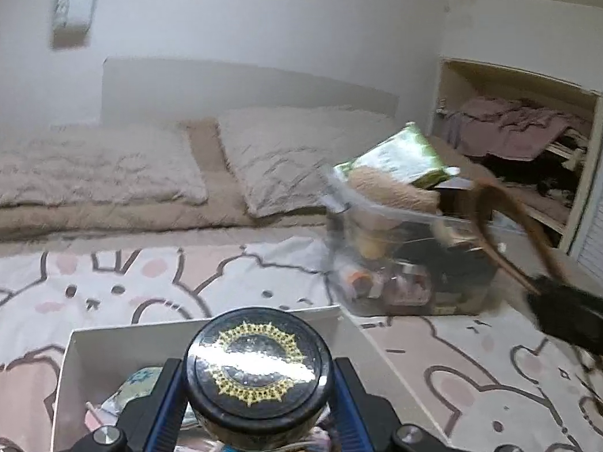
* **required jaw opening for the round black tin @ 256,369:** 0.044 m.
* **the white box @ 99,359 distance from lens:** 0.348 m.
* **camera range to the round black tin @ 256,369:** 0.107 m.
